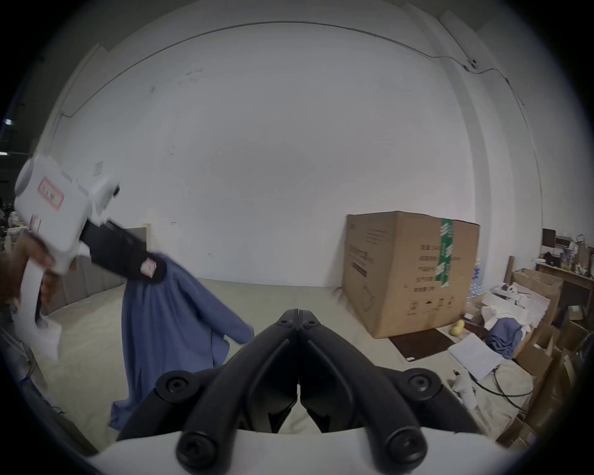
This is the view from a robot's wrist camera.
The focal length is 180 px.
If I'm looking through this camera, how far away is point (405, 102)? Use inches. Answer in JSON.

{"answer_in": 40.8}

Give an estimate of the distance between point (303, 110) and point (188, 142). Use inches. Answer in JSON.

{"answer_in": 35.5}

How far apart, point to point, are point (405, 102) and point (248, 141)? Use inches. Answer in JSON.

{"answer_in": 54.4}

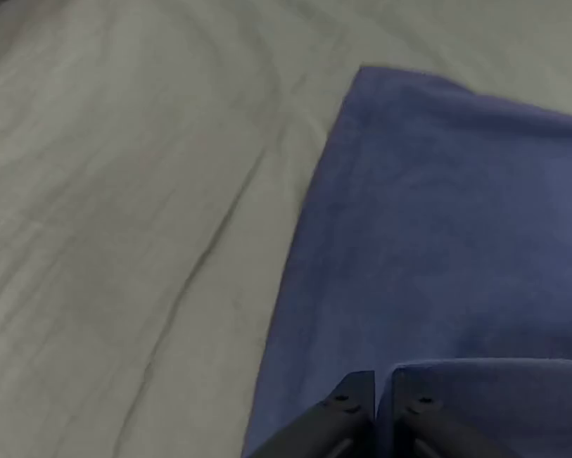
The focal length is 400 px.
If I'm looking through this camera, how far away is point (252, 243)? Use inches. Answer in JSON.

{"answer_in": 8.1}

Give an estimate of the distance between point (64, 278) and point (135, 174). Use inches. Answer in JSON.

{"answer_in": 3.0}

How far apart, point to point, are point (368, 256) and point (561, 305)? Use inches. Answer in JSON.

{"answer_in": 4.1}

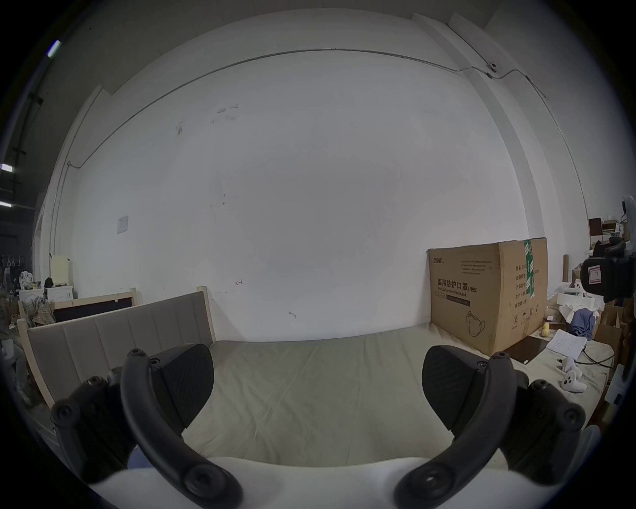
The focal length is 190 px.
If I'm looking through this camera, how far away is point (298, 193)? Use inches. Answer in JSON.

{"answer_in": 45.5}

Give an estimate of the distance between point (298, 193) and point (239, 106). Use inches. Answer in JSON.

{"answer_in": 40.6}

How far apart, point to point, are point (335, 102) and point (429, 107)? Use inches. Answer in JSON.

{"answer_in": 34.0}

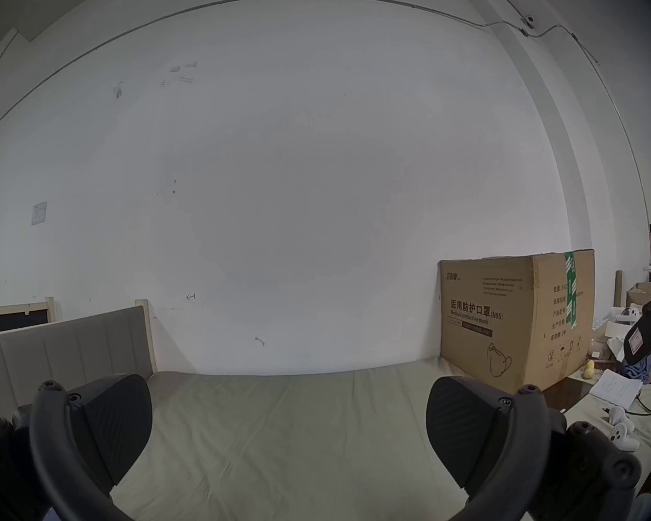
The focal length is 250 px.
If I'm looking through this camera, how far away is point (90, 230)? Use inches. Answer in JSON.

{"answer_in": 39.5}

Give an estimate of the distance between point (460, 170) and point (341, 405). Use inches. Answer in JSON.

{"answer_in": 52.7}

How far apart, point to point, are point (407, 289) and point (90, 230)? Use inches. Answer in JSON.

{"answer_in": 71.9}

